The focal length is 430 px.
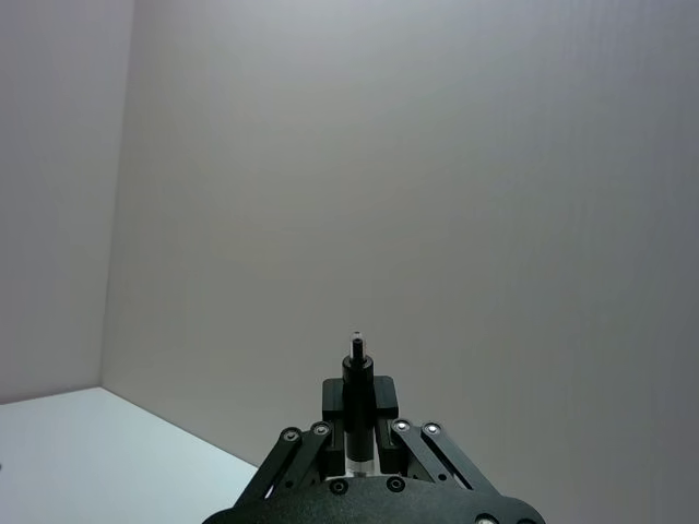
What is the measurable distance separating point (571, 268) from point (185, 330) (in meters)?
0.52

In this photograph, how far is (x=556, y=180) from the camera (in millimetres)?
389

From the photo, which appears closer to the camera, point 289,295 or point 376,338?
point 376,338

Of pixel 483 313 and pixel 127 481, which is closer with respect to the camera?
pixel 483 313

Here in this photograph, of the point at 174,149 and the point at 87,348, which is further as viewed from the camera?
the point at 87,348

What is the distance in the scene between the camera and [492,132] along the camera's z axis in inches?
16.56

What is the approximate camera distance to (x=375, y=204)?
486mm

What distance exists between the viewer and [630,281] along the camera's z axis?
13.99 inches

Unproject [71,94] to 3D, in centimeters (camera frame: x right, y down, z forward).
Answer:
(-40.6, -24.8, 62.7)

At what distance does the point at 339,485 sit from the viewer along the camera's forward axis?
0.10m

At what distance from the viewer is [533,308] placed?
397mm

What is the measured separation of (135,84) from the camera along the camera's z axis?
701 millimetres

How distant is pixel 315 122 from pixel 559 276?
32.8cm

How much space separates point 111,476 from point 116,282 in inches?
13.17

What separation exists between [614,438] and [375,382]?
0.32m

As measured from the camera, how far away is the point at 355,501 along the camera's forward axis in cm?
9.1

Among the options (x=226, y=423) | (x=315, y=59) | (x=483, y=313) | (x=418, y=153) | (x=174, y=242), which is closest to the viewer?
(x=483, y=313)

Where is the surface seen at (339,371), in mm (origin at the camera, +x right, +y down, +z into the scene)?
(-10, 129, 509)

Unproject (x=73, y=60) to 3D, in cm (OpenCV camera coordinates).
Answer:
(-40.0, -29.6, 62.3)

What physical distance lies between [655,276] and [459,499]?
0.34 m

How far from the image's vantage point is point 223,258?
0.60m

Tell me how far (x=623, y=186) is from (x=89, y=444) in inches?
26.35

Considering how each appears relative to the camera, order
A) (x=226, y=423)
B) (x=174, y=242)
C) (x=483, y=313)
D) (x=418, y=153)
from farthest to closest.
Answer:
(x=174, y=242) → (x=226, y=423) → (x=418, y=153) → (x=483, y=313)
